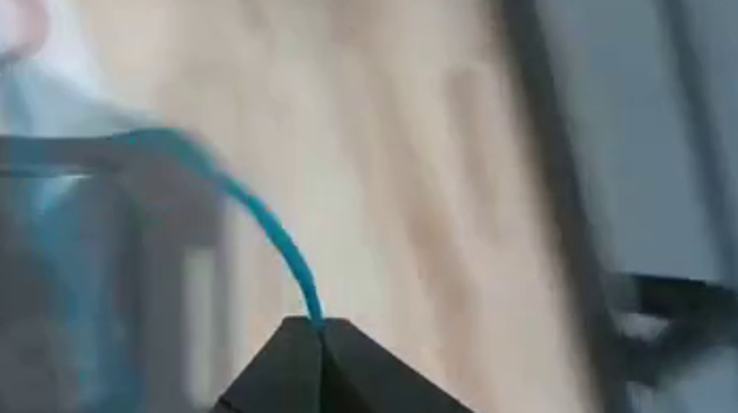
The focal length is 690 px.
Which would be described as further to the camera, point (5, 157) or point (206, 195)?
point (206, 195)

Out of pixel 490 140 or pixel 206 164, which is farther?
pixel 490 140

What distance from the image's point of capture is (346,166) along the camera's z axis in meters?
0.345

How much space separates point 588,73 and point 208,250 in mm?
1491

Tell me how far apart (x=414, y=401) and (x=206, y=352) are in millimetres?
242

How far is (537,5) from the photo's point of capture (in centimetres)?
39.7

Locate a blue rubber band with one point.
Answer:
[90, 242]

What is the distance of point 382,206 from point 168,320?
0.123 metres

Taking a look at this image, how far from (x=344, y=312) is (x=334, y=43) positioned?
13.2cm

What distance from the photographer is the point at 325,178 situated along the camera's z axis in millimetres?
338

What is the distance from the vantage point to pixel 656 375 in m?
0.414

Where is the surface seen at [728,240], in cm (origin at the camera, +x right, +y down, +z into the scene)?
(87.9, 8.7, 188.3)

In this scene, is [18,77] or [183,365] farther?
[183,365]

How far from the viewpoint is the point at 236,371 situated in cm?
31.0

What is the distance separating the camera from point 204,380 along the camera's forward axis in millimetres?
301

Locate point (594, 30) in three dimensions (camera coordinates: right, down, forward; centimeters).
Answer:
(49.6, -39.4, 166.6)

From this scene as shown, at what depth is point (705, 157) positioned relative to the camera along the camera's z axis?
1.853m

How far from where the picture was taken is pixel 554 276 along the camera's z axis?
1.370 feet
